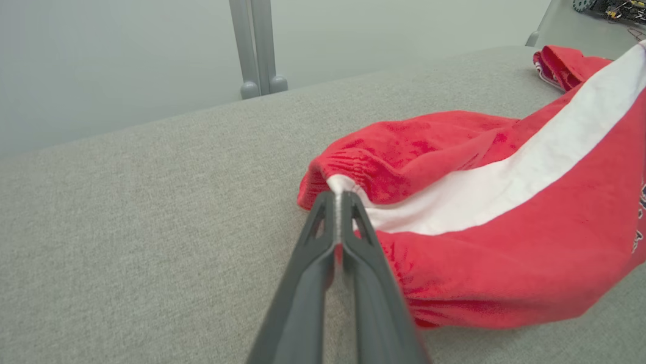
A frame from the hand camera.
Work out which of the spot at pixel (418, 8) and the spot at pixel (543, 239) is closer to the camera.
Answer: The spot at pixel (543, 239).
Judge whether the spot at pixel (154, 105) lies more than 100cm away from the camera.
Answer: Nope.
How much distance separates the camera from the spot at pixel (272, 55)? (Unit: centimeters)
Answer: 65.8cm.
